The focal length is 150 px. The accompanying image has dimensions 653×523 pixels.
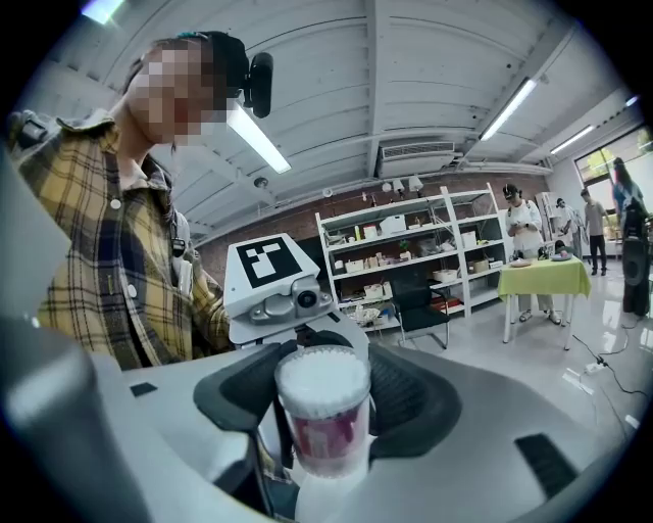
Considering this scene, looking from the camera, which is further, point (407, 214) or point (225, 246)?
point (225, 246)

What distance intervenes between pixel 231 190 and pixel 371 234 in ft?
8.252

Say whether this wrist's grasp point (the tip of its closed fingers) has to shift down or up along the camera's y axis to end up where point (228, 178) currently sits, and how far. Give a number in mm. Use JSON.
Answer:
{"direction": "up", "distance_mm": 1309}

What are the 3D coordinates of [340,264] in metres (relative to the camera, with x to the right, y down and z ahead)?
(0.204, -0.052, 2.243)

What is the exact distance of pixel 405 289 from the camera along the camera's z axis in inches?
68.25

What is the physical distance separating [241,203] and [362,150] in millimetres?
2547

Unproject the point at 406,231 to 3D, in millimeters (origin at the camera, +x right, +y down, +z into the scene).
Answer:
(1116, -505, 1972)

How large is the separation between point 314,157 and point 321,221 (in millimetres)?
1059

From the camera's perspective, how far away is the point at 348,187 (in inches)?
102.83

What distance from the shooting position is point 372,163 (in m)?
2.218

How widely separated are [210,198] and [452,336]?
414.3 cm

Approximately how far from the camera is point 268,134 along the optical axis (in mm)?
1478

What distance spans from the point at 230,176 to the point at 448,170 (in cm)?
375.7

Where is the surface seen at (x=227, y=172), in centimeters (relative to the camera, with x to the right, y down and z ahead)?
(-135.5, -130.4, 169.1)

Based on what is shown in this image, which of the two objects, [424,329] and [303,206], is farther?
[303,206]

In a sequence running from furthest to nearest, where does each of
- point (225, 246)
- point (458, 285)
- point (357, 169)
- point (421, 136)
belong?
point (225, 246), point (357, 169), point (458, 285), point (421, 136)

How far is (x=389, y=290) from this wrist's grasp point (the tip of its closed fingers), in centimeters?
213.8

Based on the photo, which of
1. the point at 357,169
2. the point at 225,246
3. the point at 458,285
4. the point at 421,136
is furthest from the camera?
the point at 225,246

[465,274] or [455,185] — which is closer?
[465,274]

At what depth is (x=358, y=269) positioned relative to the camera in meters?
2.132

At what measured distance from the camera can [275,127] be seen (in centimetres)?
140.4

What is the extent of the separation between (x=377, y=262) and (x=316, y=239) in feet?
3.270

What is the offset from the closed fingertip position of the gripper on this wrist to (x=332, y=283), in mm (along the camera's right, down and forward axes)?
(89, 174, 2085)

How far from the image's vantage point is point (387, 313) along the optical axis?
2081 millimetres

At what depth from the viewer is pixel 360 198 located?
8.901ft

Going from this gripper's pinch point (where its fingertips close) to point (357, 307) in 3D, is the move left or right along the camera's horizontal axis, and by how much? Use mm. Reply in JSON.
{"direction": "right", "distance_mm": 400}

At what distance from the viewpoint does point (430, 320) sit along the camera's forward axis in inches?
53.48
